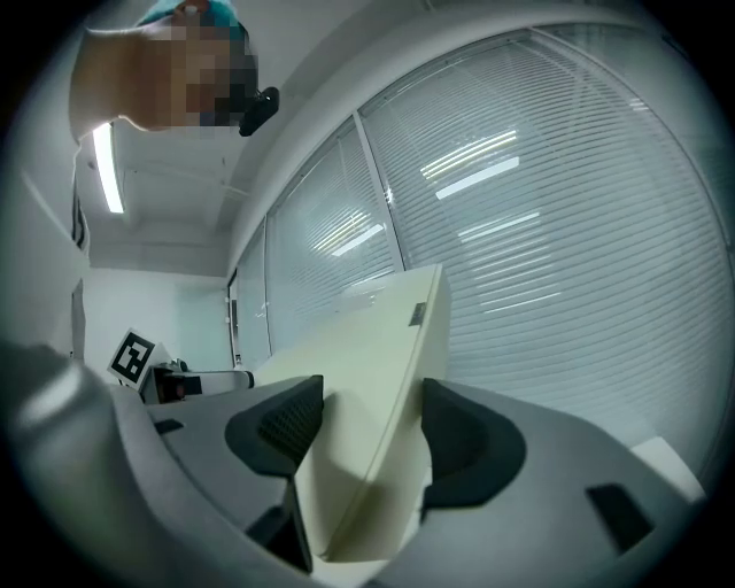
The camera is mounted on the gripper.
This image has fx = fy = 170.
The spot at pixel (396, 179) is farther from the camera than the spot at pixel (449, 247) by 11.8cm.
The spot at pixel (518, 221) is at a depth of 32.5cm.
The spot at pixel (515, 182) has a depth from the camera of 32.2cm.
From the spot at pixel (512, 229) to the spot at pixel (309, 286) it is 82.2cm.
